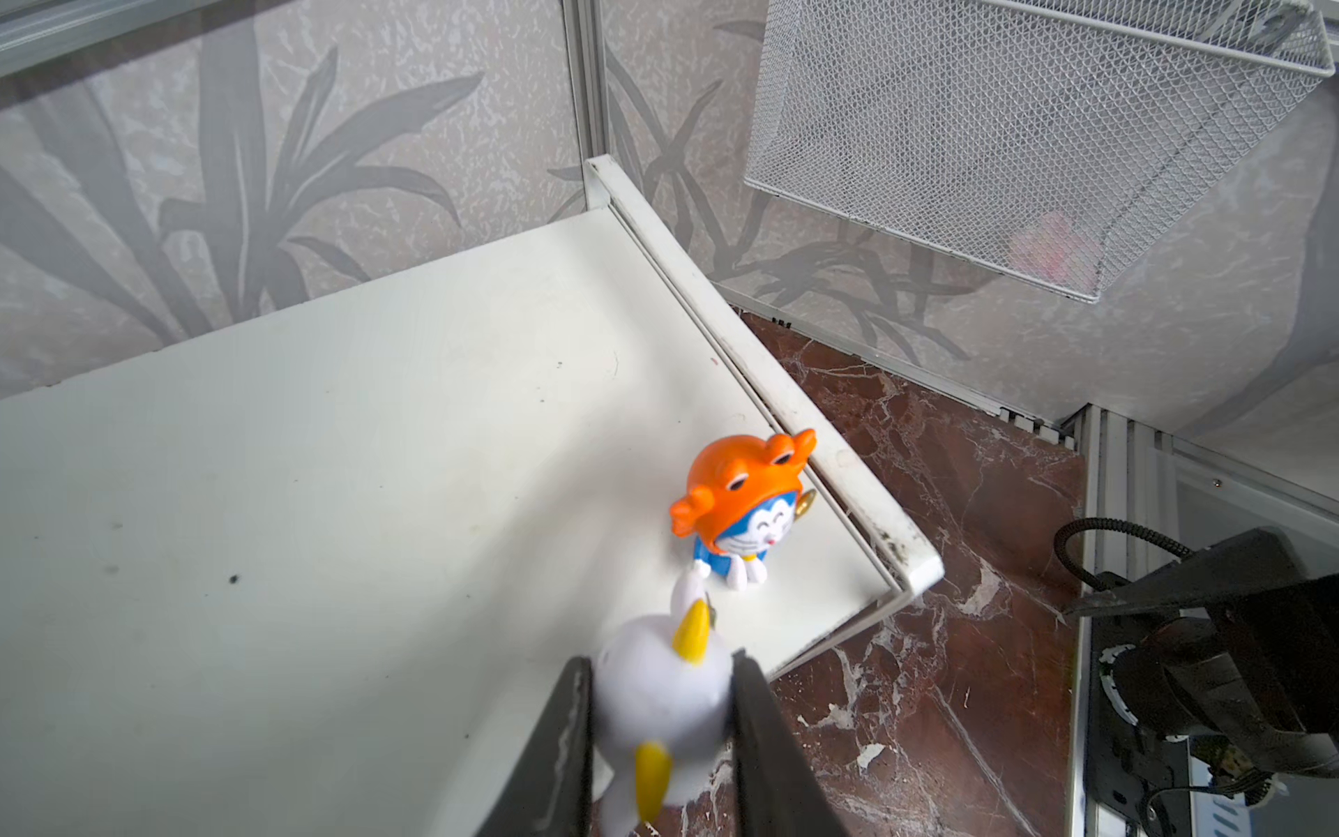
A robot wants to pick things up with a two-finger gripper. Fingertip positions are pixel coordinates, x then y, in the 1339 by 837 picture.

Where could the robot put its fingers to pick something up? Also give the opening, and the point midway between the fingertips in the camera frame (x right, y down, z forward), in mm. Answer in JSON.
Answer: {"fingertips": [[653, 477], [824, 550]], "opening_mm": 50, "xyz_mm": [19, 25, 130]}

